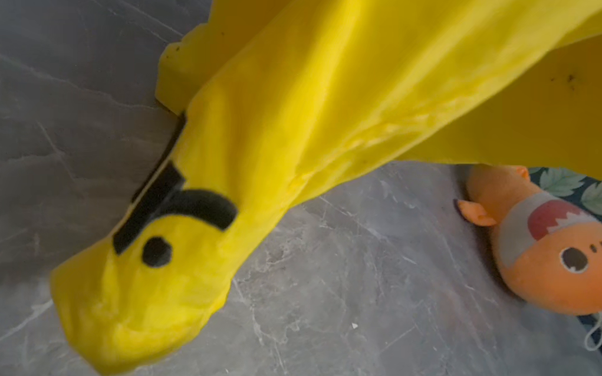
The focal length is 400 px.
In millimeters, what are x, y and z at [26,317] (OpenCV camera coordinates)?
(-124, 56, 154)

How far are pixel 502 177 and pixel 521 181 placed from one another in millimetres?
19

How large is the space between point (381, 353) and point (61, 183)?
0.858 ft

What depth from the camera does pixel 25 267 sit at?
0.16 metres

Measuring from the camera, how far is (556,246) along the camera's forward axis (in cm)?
50.3

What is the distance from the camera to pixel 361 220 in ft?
1.29

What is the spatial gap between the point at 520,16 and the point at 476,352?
409 millimetres

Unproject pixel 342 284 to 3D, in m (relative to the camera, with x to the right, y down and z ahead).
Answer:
(0.028, 0.072, 0.332)

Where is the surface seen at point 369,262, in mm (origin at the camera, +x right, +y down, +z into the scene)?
(53, 61, 373)

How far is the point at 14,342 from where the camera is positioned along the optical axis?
146 mm

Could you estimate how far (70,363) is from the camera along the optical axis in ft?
0.53

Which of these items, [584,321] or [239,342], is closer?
[239,342]

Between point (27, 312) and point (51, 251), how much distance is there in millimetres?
30

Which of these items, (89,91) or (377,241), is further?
(377,241)

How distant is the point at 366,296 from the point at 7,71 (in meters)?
0.30

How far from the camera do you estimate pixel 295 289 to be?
29.1cm

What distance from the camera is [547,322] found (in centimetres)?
59.0

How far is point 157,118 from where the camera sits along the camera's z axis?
0.27 meters

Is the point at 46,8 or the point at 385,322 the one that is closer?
the point at 46,8

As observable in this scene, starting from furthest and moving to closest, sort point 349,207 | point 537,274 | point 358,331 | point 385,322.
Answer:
point 537,274
point 349,207
point 385,322
point 358,331

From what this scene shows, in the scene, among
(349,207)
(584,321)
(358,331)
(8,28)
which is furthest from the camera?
(584,321)

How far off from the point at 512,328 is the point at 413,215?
0.527 feet

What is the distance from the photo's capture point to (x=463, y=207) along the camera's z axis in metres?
0.56
